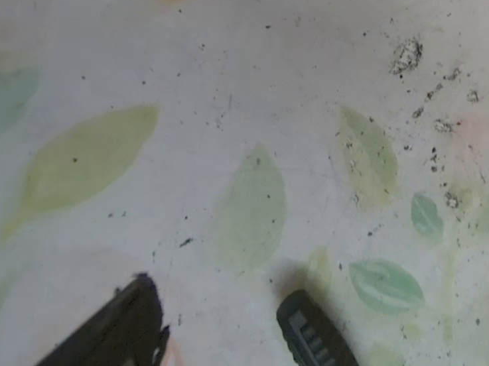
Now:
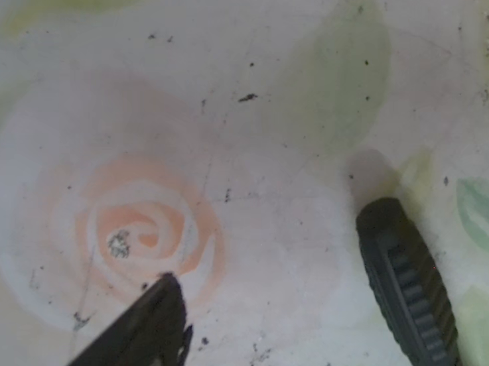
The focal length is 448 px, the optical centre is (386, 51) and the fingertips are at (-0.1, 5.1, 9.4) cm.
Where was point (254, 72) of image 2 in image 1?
[188, 223]
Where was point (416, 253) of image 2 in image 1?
[321, 325]
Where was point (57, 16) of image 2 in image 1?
[38, 217]
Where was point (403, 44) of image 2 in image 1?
[292, 177]
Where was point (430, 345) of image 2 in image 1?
out of view
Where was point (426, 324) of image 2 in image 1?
out of view
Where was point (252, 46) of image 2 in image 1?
[184, 204]
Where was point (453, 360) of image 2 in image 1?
out of view
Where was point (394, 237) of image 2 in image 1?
[303, 317]
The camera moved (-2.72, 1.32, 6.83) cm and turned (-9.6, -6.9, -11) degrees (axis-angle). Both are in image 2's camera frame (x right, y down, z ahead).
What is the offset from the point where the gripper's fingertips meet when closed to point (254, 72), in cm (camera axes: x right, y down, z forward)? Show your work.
Same point in image 1: (188, 223)
Lens distortion: small, but non-square pixels can throw off triangulation
Estimated depth ≈ 12.6 cm
Right of the camera = (x − centre x) × depth / focal length = (254 − 386) × 12.6 / 448 = -3.7 cm
Down from the camera = (y − centre y) × depth / focal length = (72 − 51) × 12.6 / 448 = 0.6 cm
From the fingertips = (right, down, depth) − fingertips = (-3.7, 0.6, 12.6) − (-0.1, 5.1, 9.4) = (-3.6, -4.5, 3.2) cm
Would the fingertips close on that exact spot? no
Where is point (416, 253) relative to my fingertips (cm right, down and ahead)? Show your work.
Same point in image 1: (321, 325)
Lens distortion: small
Corrected for the turn = (321, 325) rotated by (9.6, 6.9, 11) degrees = (339, 217)
Shift in x = 339 − 416 = -77 px
Pixels from centre = 339 − 386 = -47 px
Depth = (focal length × move right − pixels from centre × move ahead) / shift = (448 × (-2.72) − (-47) × 6.83) / (-77) = (-1218.56 − (-321.01)) / (-77) = -897.55 / (-77) = 11.7 cm
Right of the camera ≈ 0.8 cm
Down from the camera ≈ 4.9 cm
From the fingertips = (right, down, depth) − fingertips = (0.8, 4.9, 11.7) − (-0.1, 5.1, 9.4) = (0.9, -0.2, 2.3) cm
Would the fingertips close on that exact spot? no
